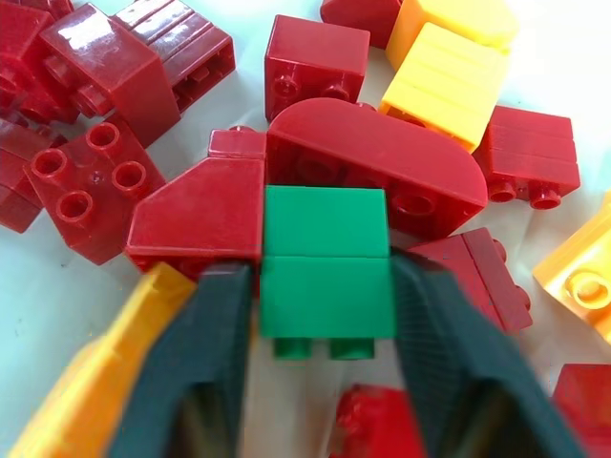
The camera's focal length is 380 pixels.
Give me the range from the camera to the green block @ [327, 273]. No need to be exact.
Around 9 cm.
What's the distance to the spot at pixel [594, 267] from the camera position? No need to be exact.
The spot at pixel [594, 267] sits about 9 cm away.
I'd like the distance from the camera to the spot at pixel [269, 252]. No need to be exact.
Its depth is about 9 cm.
What depth does the camera see the spot at pixel [317, 202] at? No need to be exact.
About 9 cm from the camera.
